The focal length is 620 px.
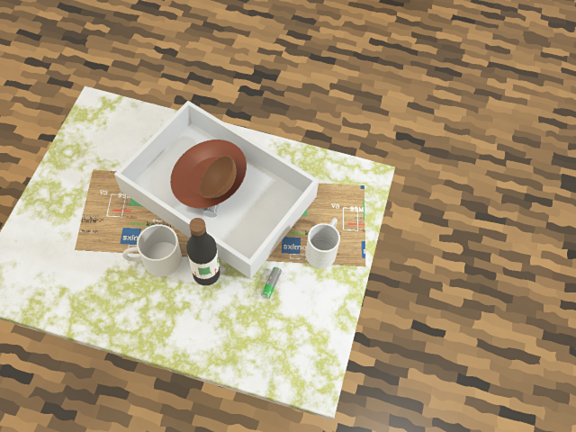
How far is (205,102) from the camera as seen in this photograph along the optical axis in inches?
105.86

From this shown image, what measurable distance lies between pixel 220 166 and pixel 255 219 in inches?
5.65

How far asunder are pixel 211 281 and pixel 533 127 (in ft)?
6.262

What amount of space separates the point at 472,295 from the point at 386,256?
1.145 ft

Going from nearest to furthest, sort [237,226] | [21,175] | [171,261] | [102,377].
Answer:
1. [171,261]
2. [237,226]
3. [102,377]
4. [21,175]

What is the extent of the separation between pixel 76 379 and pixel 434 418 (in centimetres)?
121.9

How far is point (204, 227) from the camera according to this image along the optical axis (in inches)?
45.86

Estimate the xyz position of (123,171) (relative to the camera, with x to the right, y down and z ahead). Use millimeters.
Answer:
(-371, -101, 1402)

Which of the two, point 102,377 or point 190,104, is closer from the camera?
point 190,104

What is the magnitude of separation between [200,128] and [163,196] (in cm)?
21.1

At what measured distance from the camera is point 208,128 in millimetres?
1521

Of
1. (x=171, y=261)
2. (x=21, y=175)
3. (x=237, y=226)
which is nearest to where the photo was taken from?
(x=171, y=261)

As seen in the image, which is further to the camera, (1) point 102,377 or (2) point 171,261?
(1) point 102,377

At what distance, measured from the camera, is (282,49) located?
9.353 ft

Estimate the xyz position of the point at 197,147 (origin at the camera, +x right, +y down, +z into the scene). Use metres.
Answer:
(-0.215, -0.164, 1.477)

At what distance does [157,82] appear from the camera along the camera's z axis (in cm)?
273.0

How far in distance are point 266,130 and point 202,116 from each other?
1.149 m

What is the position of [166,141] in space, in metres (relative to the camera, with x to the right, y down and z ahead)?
(-0.292, -0.179, 1.499)

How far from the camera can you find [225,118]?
2652 mm

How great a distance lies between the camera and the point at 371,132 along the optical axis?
2.648 metres

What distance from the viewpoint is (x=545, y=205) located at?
251.0 cm

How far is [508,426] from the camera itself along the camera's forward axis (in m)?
2.089

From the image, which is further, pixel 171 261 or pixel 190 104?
pixel 190 104
